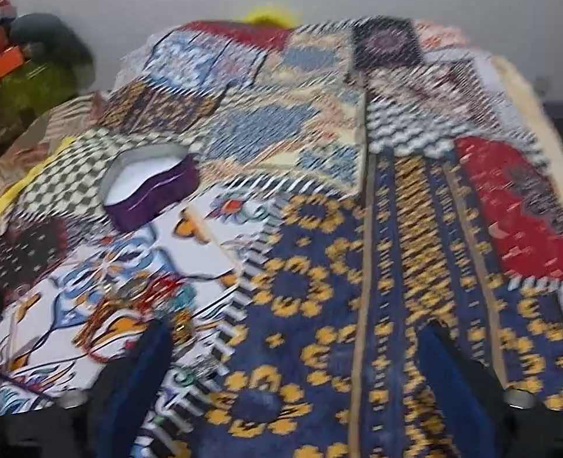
Which has the lower depth value, the spot at [160, 63] or the spot at [528, 40]? -> The spot at [160, 63]
Estimate the extra distance from the camera to the spot at [329, 28] compared with the spot at [241, 181]. Don't use digits. -> Forty-eight centimetres
From where this photo was taken, how far away is the spot at [391, 443]? Don't use digits. -> Twelve centimetres
Work out which of the spot at [467, 451] and the spot at [460, 99] is closer to the camera. -> The spot at [467, 451]
